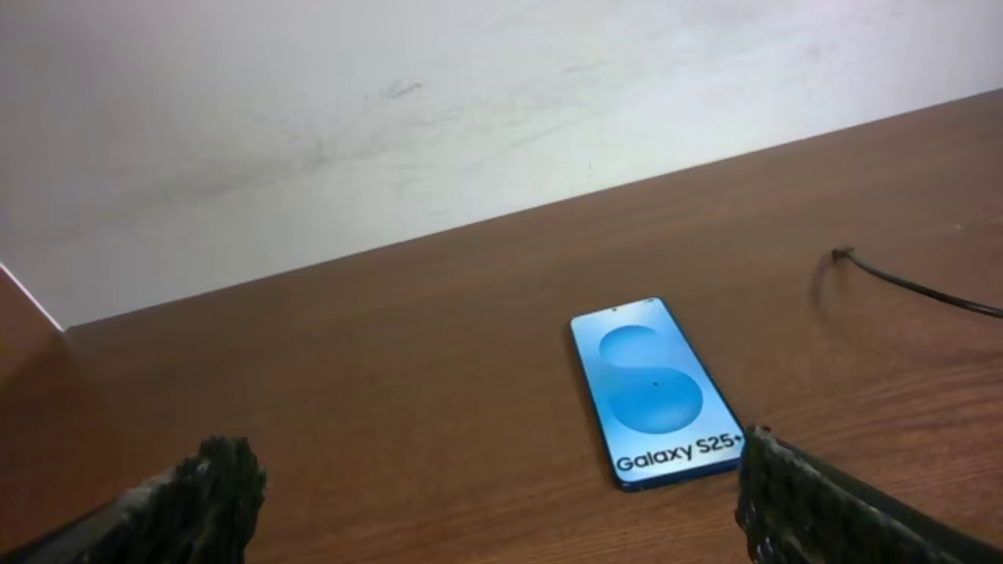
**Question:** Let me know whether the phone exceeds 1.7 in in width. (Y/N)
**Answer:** Y

